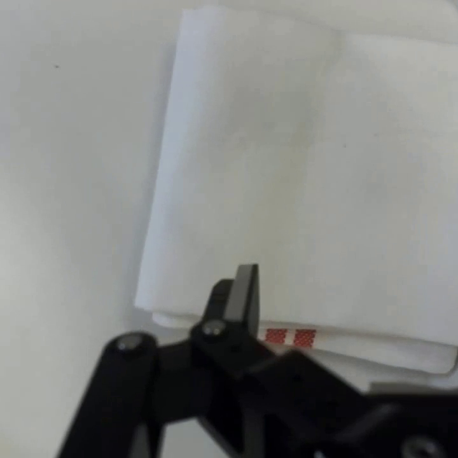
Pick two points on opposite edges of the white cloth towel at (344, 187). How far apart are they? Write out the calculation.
Physical size ≈ 14.7 cm
Endpoints: (323, 334), (367, 35)
Size in pixels = √((367 - 323)² + (334 - 35)²) = 302 px
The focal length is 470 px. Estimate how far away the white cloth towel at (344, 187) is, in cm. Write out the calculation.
Depth = focal length · physical size / size in pixels = 470 · 14.7 / 302 = 22.9 cm
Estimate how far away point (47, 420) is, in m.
0.235
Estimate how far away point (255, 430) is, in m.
0.099
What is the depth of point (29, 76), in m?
0.233
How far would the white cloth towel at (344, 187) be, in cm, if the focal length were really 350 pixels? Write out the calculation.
Depth = focal length · physical size / size in pixels = 350 · 14.7 / 302 = 17.0 cm
